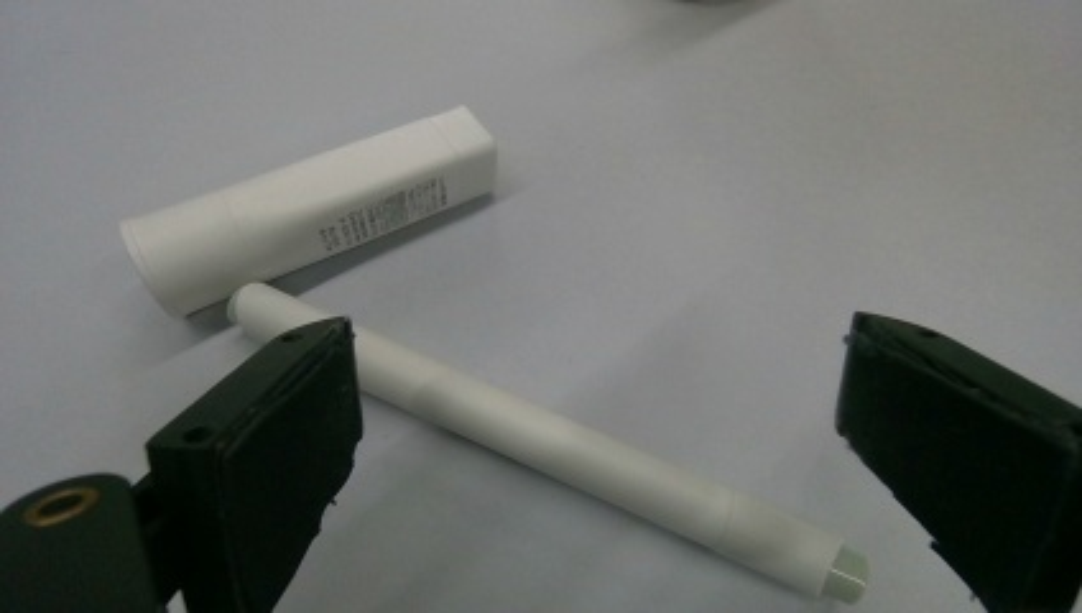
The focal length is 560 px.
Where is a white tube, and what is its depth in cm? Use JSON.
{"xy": [241, 236], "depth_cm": 12.6}
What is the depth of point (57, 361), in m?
0.128
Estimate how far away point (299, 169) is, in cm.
13.6
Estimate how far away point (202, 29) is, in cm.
19.7
